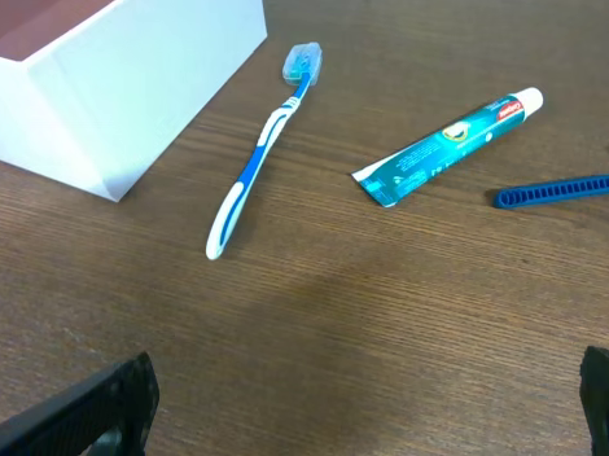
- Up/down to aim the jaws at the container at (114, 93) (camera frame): up
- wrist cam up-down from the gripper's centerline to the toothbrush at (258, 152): up by 2 mm
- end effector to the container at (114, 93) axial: 152 mm
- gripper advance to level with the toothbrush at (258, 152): 182 mm
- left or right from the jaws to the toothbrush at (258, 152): left
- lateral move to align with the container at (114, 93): left by 128 mm
